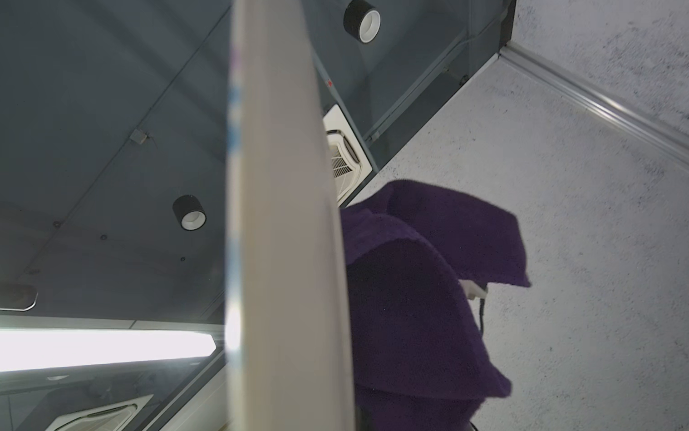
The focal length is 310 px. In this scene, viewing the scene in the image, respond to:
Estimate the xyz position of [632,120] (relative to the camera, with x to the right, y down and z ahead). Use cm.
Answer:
(51.6, -15.6, 60.1)

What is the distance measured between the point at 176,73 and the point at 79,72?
424mm

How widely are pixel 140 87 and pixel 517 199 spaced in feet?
5.872

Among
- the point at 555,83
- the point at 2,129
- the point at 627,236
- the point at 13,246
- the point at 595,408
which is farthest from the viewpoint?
the point at 13,246

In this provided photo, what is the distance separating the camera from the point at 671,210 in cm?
56.7

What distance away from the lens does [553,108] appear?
0.668 m

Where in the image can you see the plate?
(283, 238)

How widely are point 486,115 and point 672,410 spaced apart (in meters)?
0.572

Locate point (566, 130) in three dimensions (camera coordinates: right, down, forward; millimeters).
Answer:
(436, -154, 650)

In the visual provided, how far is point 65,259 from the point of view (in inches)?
71.11

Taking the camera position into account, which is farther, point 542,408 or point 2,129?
point 2,129

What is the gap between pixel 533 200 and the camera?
2.086ft

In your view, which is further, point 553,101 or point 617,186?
point 553,101

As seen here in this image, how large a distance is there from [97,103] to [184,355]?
150.8 cm

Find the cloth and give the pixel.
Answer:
(411, 308)

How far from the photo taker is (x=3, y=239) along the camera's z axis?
1.549m

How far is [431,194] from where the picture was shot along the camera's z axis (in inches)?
7.77

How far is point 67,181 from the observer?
1596 millimetres

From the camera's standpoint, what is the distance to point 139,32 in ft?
4.759
